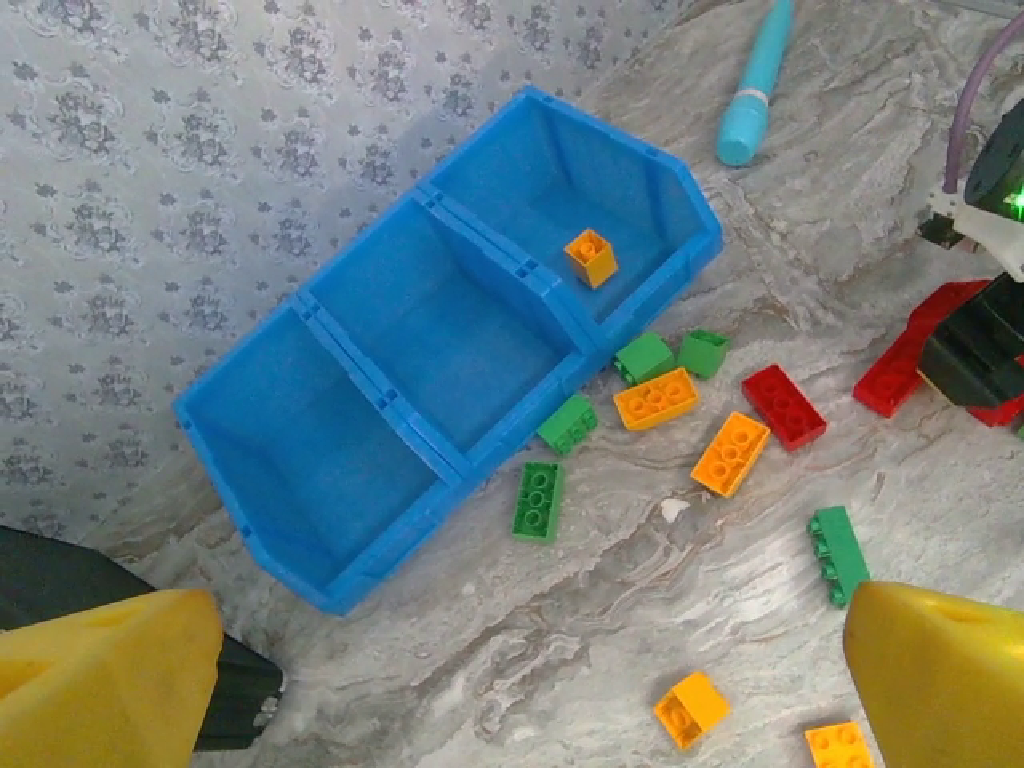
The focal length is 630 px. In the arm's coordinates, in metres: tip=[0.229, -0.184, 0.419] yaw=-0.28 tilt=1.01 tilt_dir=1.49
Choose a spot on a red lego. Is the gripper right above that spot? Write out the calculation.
Red lego: at (788, 412)
Going straight down, the gripper lands at: (708, 725)
Error right in the image ≈ 0.091 m
Error up in the image ≈ 0.211 m
Image right, in the arm's axes = (cos(yaw), sin(yaw)) = (cos(-0.28), sin(-0.28)) = (0.961, -0.276)
Image up, in the arm's axes = (-sin(yaw), cos(yaw)) = (0.276, 0.961)
Move = error right · image right + error up · image up = 0.091 · (0.961, -0.276) + 0.211 · (0.276, 0.961) = (0.146, 0.178) m
New position = tip + move = (0.229, -0.184) + (0.146, 0.178) = (0.375, -0.006) m
Distance to move = √(0.146² + 0.178²) = 0.230 m
Lined up (within 0.02 m)? 0.230 ≥ 0.02, so no
